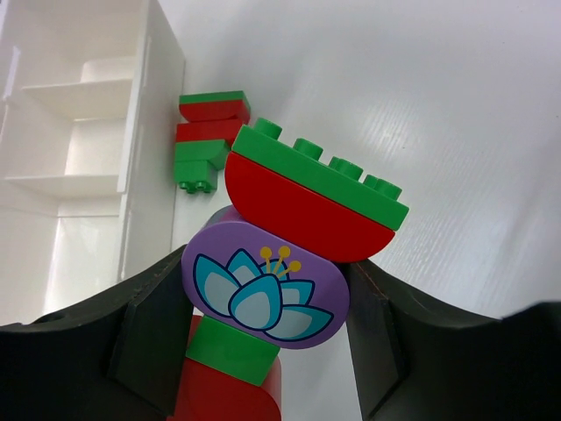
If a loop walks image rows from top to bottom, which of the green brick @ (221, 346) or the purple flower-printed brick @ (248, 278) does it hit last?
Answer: the green brick
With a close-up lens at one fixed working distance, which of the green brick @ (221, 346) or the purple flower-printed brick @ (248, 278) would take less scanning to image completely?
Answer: the green brick
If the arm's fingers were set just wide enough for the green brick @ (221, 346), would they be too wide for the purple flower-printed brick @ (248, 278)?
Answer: no
